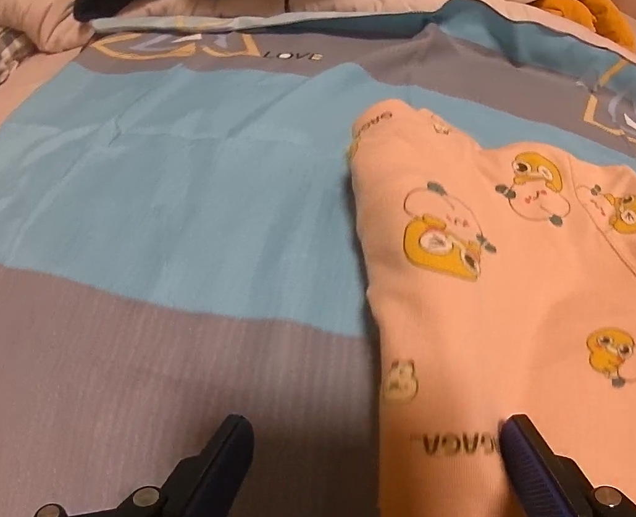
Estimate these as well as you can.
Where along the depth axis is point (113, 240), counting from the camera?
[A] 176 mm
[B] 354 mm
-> [A]
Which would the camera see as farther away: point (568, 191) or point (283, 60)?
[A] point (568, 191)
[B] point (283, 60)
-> [B]
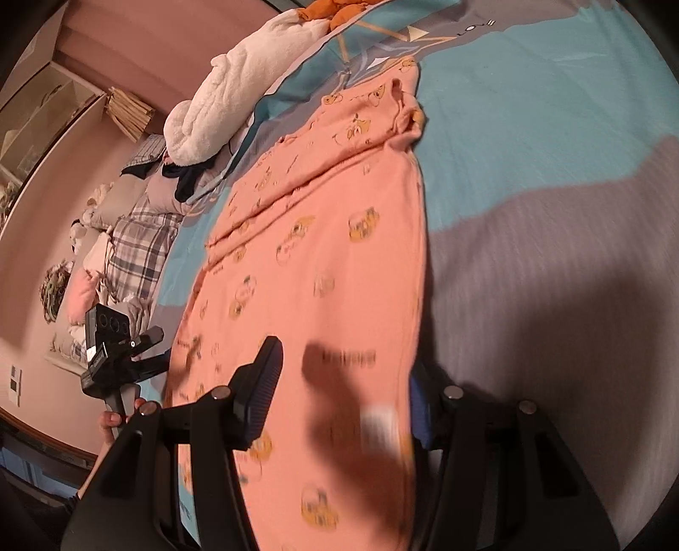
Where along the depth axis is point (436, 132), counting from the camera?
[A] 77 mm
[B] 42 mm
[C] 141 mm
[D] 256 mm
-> [C]
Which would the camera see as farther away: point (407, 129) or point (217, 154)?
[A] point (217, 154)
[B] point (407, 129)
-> [A]
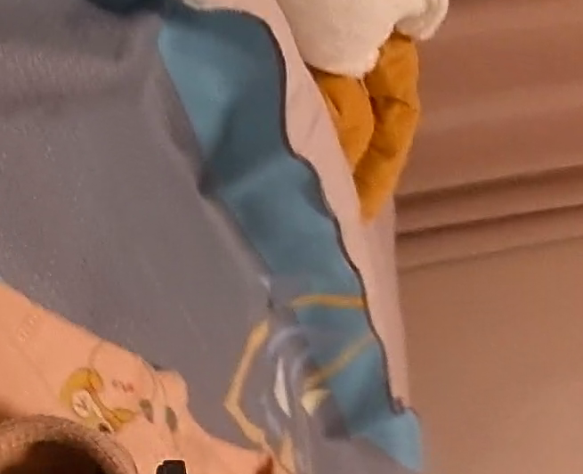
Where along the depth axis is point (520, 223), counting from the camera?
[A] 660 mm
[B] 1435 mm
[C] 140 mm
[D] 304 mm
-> [B]
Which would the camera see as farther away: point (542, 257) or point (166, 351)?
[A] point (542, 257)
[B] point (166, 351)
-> [A]
